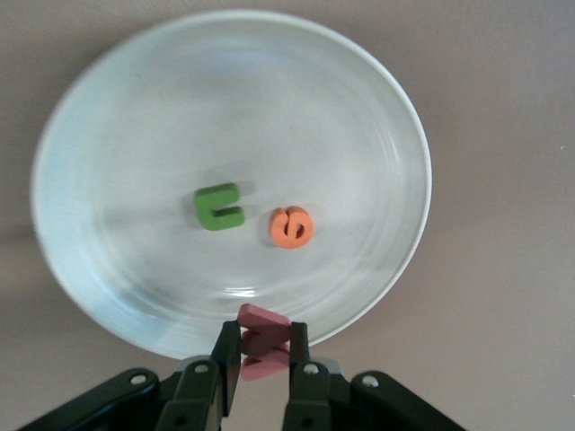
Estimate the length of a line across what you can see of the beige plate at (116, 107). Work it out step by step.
True size: about 18.9 cm
Edge pixels: (31, 203), (430, 160)
Size in pixels = sqrt((430 - 31)^2 + (203 - 160)^2) = 401 px
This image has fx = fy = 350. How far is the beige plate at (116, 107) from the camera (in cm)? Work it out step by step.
Distance from the camera = focal length * true size / size in pixels = 350 * 18.9 / 401 = 16.5 cm
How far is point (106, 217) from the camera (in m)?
0.176
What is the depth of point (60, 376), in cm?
23.2
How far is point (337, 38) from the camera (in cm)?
14.4
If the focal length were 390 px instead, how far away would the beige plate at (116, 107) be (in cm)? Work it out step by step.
Distance from the camera = focal length * true size / size in pixels = 390 * 18.9 / 401 = 18.4 cm
